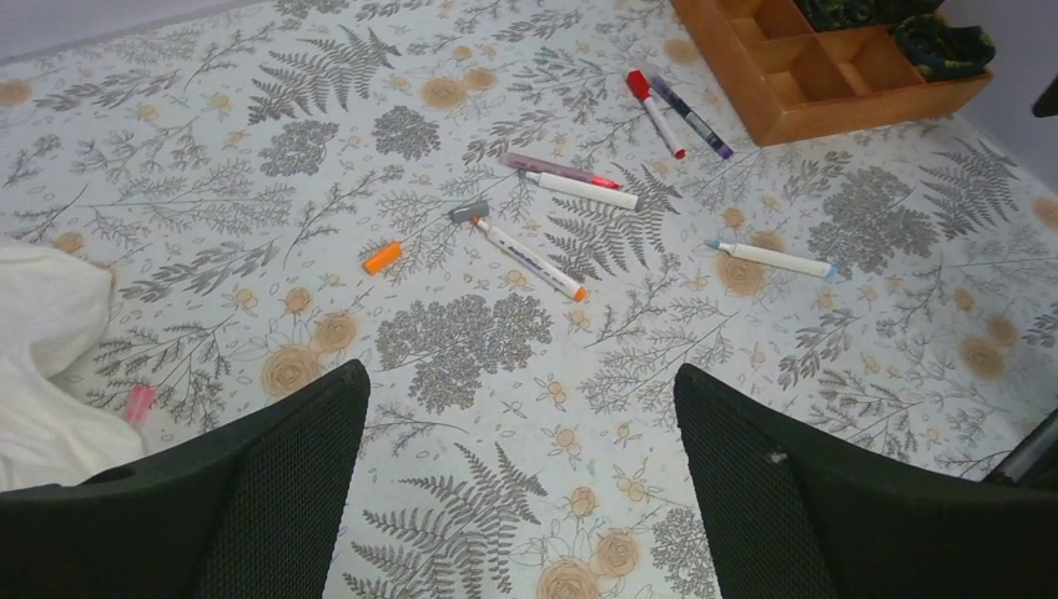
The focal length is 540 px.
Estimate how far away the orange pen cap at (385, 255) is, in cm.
41.1
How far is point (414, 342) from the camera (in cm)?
39.5
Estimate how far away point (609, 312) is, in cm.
42.7
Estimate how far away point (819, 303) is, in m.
0.457
